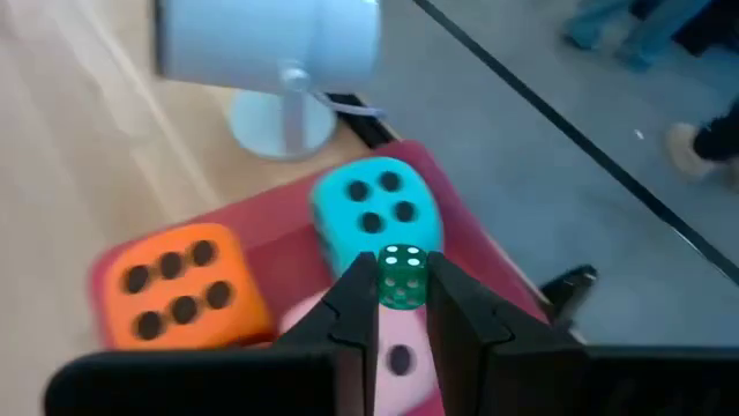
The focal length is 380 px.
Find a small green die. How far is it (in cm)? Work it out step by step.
Position in the image: (402, 277)
Opposite edges: (403, 244), (403, 309)
Span in the image = 309 − 244 = 65 px
Actual span ≈ 1.8 cm
Distance from the camera = focal length × actual span / span in the image = 380 × 1.8 / 65 = 10.5 cm
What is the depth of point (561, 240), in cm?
135.9
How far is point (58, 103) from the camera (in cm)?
35.7
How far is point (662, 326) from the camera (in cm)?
126.9
